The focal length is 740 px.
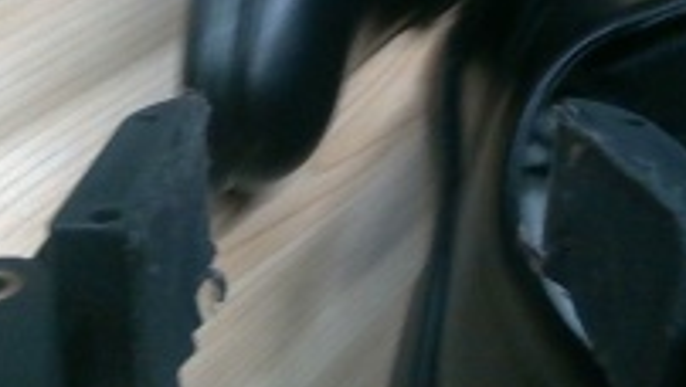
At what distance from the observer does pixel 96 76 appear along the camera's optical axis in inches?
9.37

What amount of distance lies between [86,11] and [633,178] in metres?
0.22

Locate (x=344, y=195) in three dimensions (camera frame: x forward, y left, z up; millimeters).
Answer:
(230, 0, 0)

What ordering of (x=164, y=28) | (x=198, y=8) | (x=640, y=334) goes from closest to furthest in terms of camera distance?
1. (x=640, y=334)
2. (x=198, y=8)
3. (x=164, y=28)

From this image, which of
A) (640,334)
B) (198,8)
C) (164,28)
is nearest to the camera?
(640,334)

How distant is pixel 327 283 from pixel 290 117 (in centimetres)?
5.7

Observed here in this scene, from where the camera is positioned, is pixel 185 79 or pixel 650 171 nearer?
pixel 650 171

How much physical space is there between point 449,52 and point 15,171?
153mm

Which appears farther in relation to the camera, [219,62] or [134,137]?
[219,62]

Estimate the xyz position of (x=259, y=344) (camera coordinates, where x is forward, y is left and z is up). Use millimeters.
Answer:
(200, 22, -40)

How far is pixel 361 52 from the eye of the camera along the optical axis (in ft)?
0.69

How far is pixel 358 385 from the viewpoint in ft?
0.65

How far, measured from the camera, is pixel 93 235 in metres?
0.07

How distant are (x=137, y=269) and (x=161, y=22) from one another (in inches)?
7.86

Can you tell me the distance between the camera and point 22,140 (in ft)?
0.72

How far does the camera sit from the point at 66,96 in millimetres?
232

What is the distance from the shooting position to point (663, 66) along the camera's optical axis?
7.16 inches

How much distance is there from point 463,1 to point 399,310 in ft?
0.41

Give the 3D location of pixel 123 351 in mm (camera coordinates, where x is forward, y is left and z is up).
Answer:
(76, 22, -16)

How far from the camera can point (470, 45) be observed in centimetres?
24.8

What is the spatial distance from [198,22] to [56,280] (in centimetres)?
10.3

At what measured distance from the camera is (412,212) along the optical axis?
231mm
